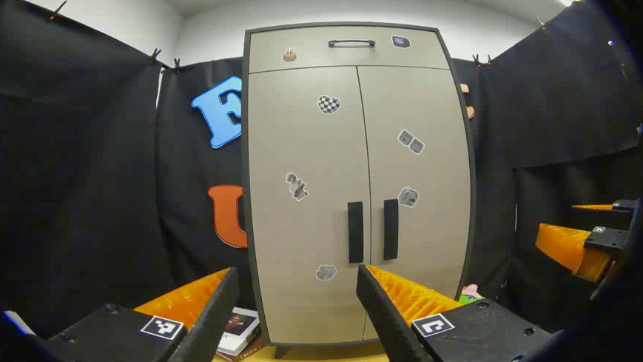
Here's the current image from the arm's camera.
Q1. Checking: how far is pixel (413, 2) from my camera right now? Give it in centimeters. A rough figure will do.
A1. 109 cm

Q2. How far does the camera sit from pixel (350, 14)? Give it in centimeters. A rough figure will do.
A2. 115 cm

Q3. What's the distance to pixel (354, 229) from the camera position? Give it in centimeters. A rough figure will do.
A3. 46 cm

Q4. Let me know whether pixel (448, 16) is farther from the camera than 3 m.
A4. no

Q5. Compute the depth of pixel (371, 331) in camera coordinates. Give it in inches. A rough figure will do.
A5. 20 in

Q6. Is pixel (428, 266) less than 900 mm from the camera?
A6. yes

